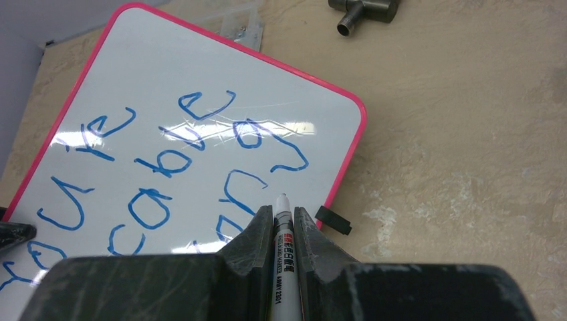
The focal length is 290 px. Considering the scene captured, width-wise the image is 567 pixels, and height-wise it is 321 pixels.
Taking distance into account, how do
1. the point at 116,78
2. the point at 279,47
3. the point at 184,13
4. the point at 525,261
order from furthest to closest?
the point at 184,13, the point at 279,47, the point at 116,78, the point at 525,261

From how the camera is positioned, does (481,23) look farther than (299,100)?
Yes

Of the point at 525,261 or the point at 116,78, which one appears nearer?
the point at 525,261

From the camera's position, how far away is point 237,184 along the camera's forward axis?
270mm

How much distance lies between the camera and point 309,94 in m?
0.28

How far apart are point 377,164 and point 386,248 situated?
0.288 ft

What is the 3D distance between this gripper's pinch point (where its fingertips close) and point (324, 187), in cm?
12.7

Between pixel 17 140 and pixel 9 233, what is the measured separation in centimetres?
50.8

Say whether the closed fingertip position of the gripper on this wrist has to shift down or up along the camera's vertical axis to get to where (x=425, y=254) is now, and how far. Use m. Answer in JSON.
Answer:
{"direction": "down", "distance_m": 0.059}

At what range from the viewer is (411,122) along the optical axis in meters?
0.31

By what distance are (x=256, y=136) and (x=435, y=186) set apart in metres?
0.18

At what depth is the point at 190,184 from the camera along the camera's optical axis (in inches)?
10.68

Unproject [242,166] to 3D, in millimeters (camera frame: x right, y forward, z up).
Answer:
(-44, 272, -2)

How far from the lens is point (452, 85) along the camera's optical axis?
1.011ft

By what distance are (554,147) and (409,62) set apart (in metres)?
0.16

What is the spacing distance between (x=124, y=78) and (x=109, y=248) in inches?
6.32

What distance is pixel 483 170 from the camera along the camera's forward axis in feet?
0.90

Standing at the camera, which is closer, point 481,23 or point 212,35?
point 212,35

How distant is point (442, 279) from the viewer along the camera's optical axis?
0.109ft

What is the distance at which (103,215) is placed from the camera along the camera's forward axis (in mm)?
268

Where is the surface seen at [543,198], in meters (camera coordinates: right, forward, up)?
(0.223, 0.250, -0.030)

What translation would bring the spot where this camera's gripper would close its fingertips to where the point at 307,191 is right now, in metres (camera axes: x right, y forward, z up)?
(0.019, 0.120, 0.001)

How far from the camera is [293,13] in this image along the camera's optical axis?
42.5 centimetres

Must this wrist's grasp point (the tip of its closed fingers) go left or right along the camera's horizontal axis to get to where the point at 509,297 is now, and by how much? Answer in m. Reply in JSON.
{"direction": "right", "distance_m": 0.027}

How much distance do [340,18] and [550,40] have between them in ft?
0.75

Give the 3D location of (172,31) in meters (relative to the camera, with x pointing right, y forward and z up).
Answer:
(-0.115, 0.284, 0.132)

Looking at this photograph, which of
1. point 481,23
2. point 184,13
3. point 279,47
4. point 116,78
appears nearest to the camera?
point 116,78
